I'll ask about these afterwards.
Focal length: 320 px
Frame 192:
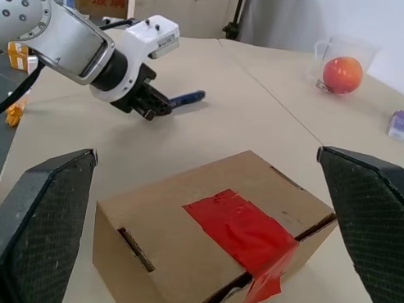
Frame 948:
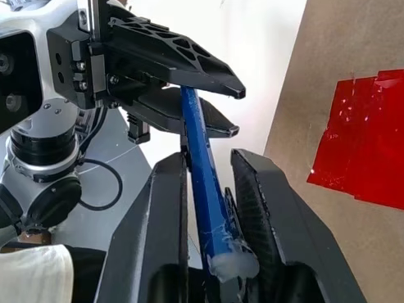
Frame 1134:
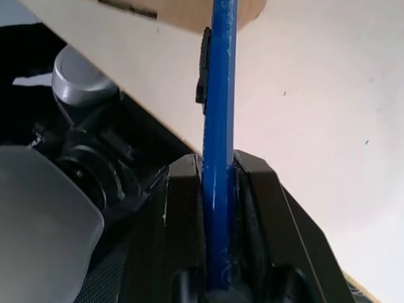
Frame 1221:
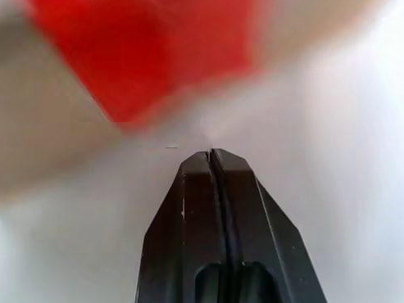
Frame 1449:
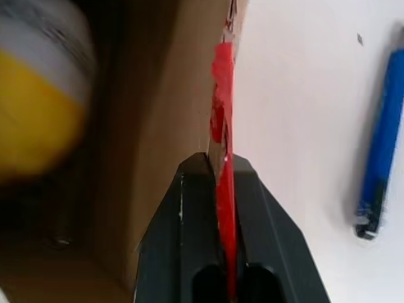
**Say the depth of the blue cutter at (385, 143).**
21.4 centimetres

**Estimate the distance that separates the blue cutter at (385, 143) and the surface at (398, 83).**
4.2 centimetres

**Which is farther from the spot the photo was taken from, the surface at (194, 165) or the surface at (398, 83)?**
the surface at (398, 83)

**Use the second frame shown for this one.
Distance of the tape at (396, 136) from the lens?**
11.3 centimetres

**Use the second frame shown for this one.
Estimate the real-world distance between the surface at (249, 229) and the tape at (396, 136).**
7.3 centimetres

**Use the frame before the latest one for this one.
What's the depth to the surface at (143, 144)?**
9.4 centimetres

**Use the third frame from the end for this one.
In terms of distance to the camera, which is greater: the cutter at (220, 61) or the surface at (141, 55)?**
the surface at (141, 55)

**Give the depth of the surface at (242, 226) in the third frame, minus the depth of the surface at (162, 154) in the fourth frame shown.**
-2.4 centimetres

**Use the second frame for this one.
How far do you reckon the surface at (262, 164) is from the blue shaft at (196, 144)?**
2.5 centimetres

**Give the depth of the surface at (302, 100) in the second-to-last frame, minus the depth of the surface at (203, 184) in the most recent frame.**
3.1 centimetres

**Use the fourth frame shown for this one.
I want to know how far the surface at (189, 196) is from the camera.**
6.9 centimetres

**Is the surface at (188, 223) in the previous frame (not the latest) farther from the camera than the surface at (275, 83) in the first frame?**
no

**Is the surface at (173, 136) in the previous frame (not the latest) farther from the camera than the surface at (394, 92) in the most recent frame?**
no

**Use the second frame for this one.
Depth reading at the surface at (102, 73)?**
15.9 centimetres

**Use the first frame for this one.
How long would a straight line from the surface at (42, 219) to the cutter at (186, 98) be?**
42.7 centimetres

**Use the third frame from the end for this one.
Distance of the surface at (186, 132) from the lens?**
25.9 centimetres

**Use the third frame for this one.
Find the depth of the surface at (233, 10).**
8.5 centimetres

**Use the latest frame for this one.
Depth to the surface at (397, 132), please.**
21.5 centimetres

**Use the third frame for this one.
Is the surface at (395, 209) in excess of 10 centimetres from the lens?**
yes

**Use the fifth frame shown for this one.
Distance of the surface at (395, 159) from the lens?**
21.7 centimetres

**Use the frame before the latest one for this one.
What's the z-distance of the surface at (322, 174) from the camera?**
9.7 centimetres

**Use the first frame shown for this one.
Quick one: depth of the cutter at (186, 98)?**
48.2 centimetres

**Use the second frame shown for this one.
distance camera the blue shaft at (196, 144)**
10.1 centimetres

